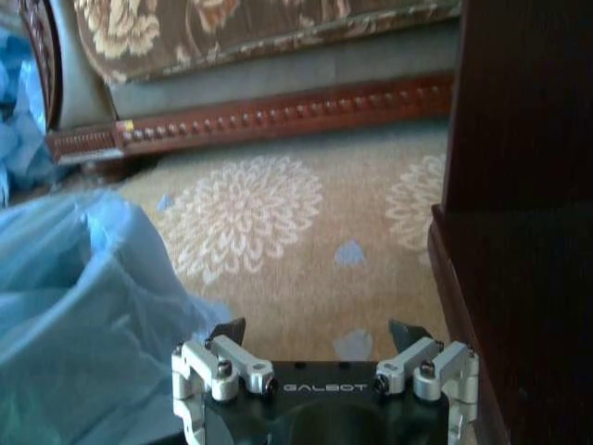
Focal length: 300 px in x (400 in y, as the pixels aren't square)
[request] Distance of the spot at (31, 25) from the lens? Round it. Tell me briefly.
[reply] 0.82 meters from the camera.
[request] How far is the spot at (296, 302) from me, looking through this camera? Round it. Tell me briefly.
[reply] Estimated at 0.56 meters.
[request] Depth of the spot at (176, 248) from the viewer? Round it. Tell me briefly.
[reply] Around 0.73 meters.
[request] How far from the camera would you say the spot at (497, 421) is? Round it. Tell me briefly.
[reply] Around 0.32 meters.
